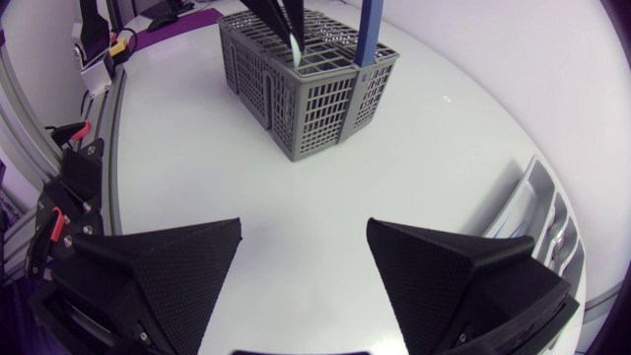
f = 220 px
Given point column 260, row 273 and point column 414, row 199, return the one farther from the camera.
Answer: Point column 414, row 199.
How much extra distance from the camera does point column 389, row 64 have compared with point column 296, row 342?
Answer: 7.4 cm.
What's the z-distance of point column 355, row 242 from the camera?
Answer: 21.7 cm.
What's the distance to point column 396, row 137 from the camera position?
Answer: 31.4 cm.
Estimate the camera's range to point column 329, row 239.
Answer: 21.7 cm.
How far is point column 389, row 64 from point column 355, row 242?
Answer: 20.1 cm.
